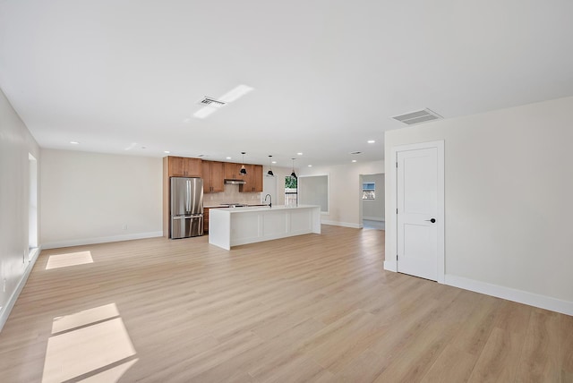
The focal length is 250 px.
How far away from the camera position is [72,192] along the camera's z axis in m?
6.25

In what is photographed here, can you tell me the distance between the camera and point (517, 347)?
2.22 meters

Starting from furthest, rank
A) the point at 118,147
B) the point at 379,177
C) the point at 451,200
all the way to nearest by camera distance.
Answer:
the point at 379,177, the point at 118,147, the point at 451,200

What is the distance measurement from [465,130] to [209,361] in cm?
413

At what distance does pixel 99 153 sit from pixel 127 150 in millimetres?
1026

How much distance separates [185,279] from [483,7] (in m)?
4.35

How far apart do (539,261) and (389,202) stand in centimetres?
194

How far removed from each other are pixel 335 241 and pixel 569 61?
17.8 feet

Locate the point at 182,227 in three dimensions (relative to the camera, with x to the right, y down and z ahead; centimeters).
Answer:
(-307, 107, 732)

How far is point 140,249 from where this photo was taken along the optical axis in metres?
5.89

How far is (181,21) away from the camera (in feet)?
5.12

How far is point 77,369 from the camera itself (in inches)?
75.7

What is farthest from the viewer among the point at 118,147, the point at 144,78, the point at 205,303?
the point at 118,147

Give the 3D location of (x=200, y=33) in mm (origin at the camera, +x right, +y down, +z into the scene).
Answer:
(-585, -1070, 1683)

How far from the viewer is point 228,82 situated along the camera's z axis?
8.01 feet

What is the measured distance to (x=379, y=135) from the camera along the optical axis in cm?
469

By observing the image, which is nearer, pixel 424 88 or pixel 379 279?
pixel 424 88

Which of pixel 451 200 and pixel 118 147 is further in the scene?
pixel 118 147

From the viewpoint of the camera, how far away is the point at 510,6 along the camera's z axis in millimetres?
1454

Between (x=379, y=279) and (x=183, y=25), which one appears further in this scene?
(x=379, y=279)

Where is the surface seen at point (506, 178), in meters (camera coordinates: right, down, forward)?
(2.83, -0.17, 3.20)

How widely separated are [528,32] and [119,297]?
4.75 metres

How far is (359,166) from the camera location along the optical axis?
30.0 feet
